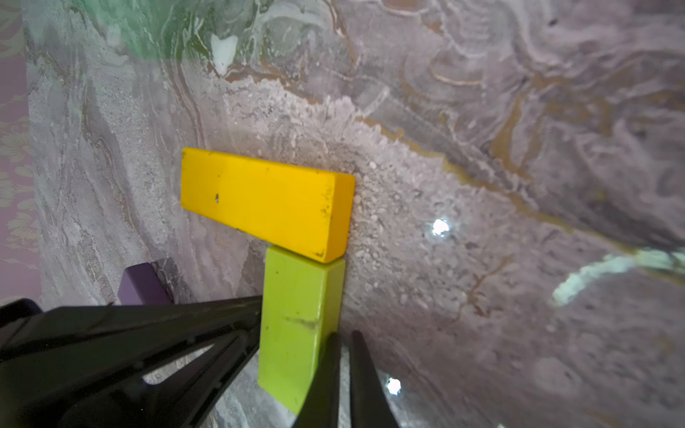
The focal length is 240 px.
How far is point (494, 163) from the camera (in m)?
0.070
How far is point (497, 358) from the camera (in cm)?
7.4
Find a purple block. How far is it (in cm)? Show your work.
Position in the image: (142, 283)
Edge pixels: (120, 284), (165, 284)
Apparent span = 165 - 120 = 45 px
Physical span ~ 3.0 cm
Depth = focal length * physical span / apparent span = 240 * 3.0 / 45 = 16.0 cm
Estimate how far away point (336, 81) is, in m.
0.093
